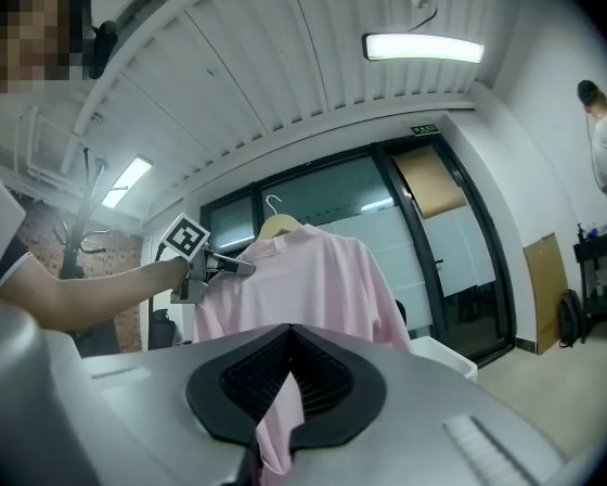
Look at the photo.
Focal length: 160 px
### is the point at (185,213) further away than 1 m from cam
yes

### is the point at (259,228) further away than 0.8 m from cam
yes

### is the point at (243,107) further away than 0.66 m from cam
yes

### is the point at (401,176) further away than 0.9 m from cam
yes

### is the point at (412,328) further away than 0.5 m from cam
yes

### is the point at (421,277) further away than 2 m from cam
no

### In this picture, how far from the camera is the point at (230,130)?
1.52 m

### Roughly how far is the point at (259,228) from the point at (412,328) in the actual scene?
1.91 m

